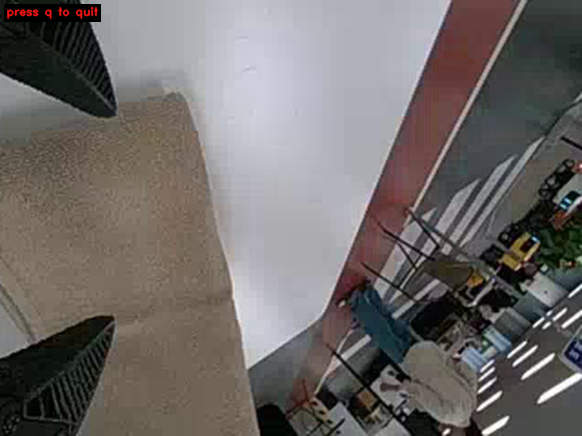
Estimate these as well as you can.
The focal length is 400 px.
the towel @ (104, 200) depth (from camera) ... 0.9 ft.
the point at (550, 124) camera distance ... 17.1 ft.
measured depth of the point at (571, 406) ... 18.0 ft.
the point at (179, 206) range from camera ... 1.1 ft.
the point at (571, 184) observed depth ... 24.9 ft.
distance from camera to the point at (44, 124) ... 0.8 ft.
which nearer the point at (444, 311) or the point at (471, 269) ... The point at (471, 269).
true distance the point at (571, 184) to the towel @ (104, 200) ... 29.8 ft.
